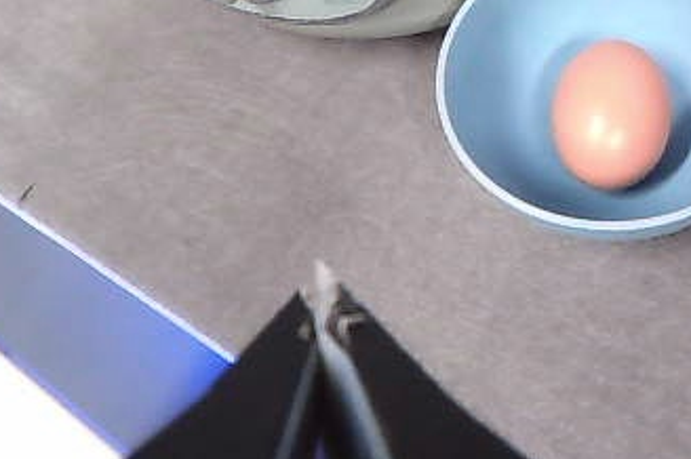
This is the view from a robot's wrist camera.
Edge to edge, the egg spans 1.6 inches.
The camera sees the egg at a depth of 13.4 inches.
